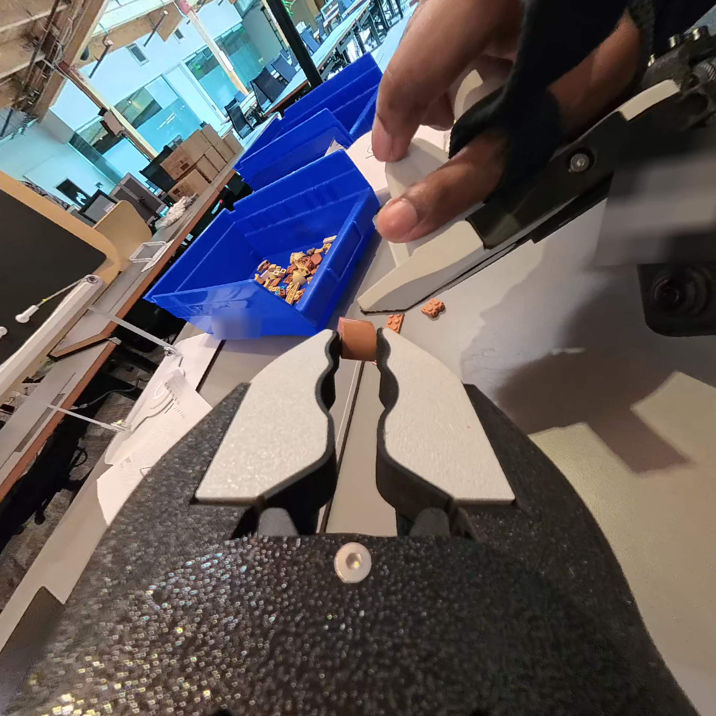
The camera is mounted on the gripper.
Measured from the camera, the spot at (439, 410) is 84 mm away.
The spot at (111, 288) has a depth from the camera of 1857 mm.
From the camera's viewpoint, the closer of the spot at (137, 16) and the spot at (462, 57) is the spot at (462, 57).
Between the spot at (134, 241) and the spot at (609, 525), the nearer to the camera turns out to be the spot at (609, 525).
